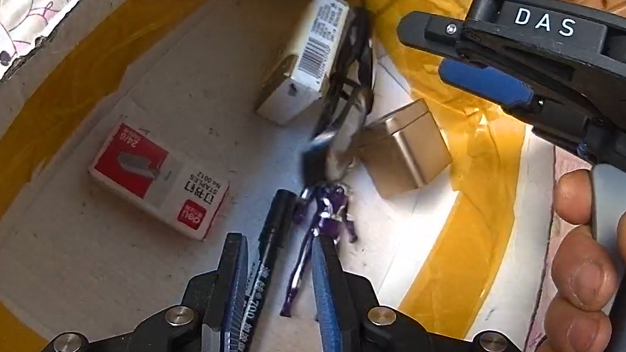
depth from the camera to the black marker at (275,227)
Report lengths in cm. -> The z-distance from the camera to the black marker at (275,227) is 21.6 cm.
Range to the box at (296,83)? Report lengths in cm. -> The distance from the camera to the box at (296,83) is 19.8 cm.
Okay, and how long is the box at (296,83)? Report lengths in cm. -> From one end to the other, the box at (296,83) is roughly 8.9 cm.
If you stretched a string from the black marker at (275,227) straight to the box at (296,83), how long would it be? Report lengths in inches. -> As the crow flies, the black marker at (275,227) to the box at (296,83) is 3.3 in.
